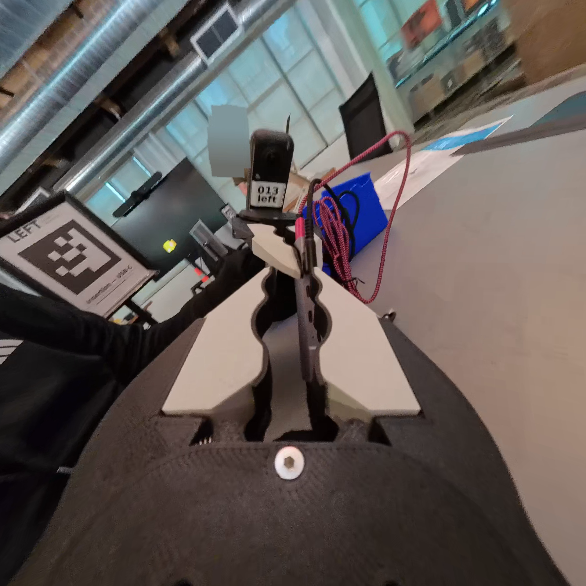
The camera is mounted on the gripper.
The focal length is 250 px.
* **camera depth of point (189, 135):** 4.42 m
* **3D distance between point (189, 135) and point (492, 237):** 5.42 m
* **point (368, 63) depth beyond point (492, 237):** 3.79 m
* **point (309, 87) depth estimate:** 4.38 m
* **which nearer point (233, 356) or point (198, 144):** Point (233, 356)
